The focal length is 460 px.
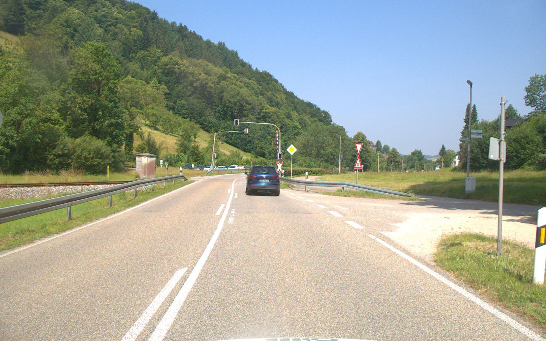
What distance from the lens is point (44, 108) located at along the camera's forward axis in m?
49.7

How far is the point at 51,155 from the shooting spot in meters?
53.5

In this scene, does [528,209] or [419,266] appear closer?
[419,266]

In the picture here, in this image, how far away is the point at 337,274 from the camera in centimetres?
680

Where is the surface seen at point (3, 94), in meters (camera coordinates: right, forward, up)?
(-27.69, 46.39, 7.02)

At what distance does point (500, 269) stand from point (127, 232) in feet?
26.2

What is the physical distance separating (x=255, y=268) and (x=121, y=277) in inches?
77.2

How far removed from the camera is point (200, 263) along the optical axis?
290 inches

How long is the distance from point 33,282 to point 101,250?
2.43 metres

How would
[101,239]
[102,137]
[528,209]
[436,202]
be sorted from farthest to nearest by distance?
[102,137] → [436,202] → [528,209] → [101,239]

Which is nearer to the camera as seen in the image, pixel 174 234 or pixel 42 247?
pixel 42 247

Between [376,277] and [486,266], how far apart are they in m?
1.65

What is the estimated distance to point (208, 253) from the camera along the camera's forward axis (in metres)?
8.31

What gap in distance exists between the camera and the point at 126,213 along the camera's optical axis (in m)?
15.0

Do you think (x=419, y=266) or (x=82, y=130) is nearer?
(x=419, y=266)

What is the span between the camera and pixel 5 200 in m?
24.3

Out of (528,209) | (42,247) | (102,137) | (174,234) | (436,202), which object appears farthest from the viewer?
(102,137)

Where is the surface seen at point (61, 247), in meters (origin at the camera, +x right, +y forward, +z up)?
(-4.15, 8.81, -1.45)

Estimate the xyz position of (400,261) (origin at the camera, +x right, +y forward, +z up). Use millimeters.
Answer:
(2093, 7785, -1519)

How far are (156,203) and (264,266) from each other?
39.7 ft

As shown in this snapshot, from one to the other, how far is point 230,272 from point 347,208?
12.3 metres

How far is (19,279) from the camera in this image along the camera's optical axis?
20.6ft

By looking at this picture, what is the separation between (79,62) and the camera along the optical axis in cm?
5886
